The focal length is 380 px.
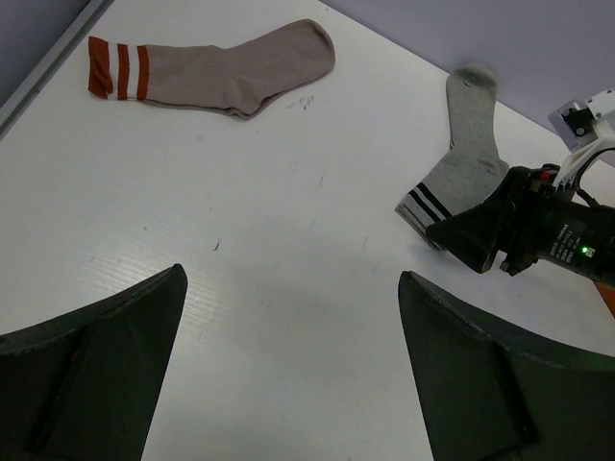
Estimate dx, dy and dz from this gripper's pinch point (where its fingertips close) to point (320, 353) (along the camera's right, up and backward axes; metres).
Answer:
(0.020, -0.104, -0.227)

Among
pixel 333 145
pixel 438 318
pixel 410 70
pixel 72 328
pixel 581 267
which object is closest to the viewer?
pixel 72 328

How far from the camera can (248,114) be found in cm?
42.3

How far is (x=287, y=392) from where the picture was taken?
35.6 centimetres

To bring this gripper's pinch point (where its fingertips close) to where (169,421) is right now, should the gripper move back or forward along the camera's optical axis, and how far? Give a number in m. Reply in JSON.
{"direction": "forward", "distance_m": 0.170}

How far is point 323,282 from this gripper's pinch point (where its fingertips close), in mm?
255

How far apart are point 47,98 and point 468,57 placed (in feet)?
1.730

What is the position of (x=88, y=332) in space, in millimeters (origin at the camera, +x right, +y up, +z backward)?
(-49, -23, -84)

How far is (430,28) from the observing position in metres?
0.511

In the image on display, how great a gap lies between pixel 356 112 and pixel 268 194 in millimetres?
170

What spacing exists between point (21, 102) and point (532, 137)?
0.665m

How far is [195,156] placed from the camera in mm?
400

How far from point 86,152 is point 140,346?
0.326 metres

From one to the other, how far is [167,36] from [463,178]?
40.8 cm

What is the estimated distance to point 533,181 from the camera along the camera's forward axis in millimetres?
315

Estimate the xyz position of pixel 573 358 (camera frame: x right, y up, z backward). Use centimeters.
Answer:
(4.7, -2.2, -6.6)

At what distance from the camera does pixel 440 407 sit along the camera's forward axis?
103mm

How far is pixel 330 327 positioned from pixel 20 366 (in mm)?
340

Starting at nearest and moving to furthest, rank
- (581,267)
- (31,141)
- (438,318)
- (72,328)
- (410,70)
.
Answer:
(72,328) → (438,318) → (581,267) → (31,141) → (410,70)

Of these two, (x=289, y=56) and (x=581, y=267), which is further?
(x=289, y=56)

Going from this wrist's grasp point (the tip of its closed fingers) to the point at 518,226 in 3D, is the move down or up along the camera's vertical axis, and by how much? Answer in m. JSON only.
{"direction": "up", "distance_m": 0.024}

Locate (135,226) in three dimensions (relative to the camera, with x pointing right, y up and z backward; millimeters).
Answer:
(-163, 7, -360)

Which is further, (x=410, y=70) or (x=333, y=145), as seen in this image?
(x=410, y=70)

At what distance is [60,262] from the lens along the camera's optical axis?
331 mm

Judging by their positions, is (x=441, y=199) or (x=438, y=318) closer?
(x=438, y=318)

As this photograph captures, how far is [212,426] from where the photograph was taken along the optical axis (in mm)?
328

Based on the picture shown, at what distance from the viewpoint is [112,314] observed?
0.095 metres
